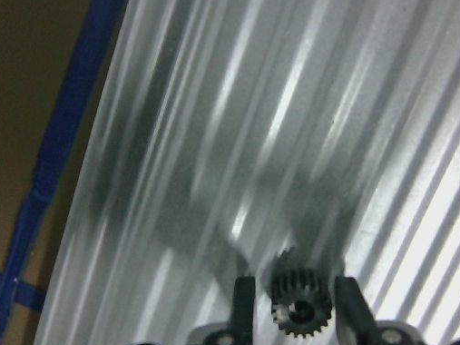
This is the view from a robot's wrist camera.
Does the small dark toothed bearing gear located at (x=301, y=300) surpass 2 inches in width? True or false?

False.

